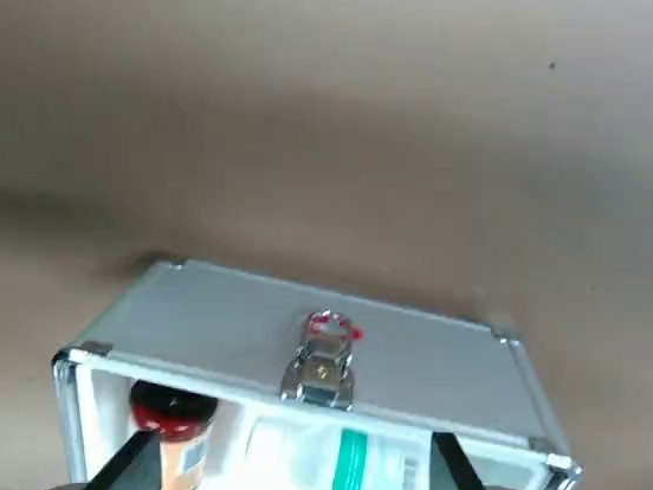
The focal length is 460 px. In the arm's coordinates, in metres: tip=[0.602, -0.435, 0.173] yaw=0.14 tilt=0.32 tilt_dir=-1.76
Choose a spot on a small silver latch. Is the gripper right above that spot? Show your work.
Small silver latch: pixel (318, 378)
Spot straight below the gripper: (341, 260)
Gap right in the picture ≈ 0.000 m
Gap up in the picture ≈ -0.015 m
Picture right, in the arm's axes = (cos(yaw), sin(yaw)) = (cos(0.14), sin(0.14)) = (0.990, 0.140)
Picture up, in the arm's axes = (-sin(yaw), cos(yaw)) = (-0.140, 0.990)
Move = gap right * picture right + gap up * picture up = 0.000 * (0.990, 0.140) + (-0.015) * (-0.140, 0.990) = (0.002, -0.015) m
Target = tip + move = (0.602, -0.435) + (0.002, -0.015) = (0.604, -0.450) m
Distance to move = sqrt(0.002^2 + (-0.015)^2) = 0.015 m
Lined up (within 0.02 m)? 0.015 < 0.02, so yes
